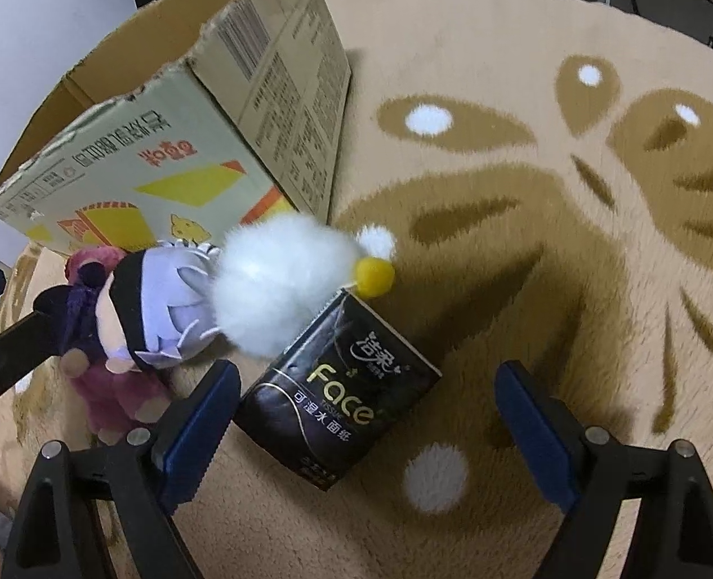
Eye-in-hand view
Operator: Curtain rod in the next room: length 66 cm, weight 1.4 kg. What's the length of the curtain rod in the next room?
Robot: The curtain rod is 66 cm long.
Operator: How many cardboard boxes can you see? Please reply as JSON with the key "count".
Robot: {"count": 1}
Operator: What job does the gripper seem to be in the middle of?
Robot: It seems to be about to pick up the black tissue pack.
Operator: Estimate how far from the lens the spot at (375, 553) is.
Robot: 10.8 cm
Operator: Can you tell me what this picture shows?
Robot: A gripper with blue-lined fingers is over a fuzzy tan and brown blanket holding a black tissue pack, a fluffy white pompom, a plush doll with pale purple hair and an open cardboard box.
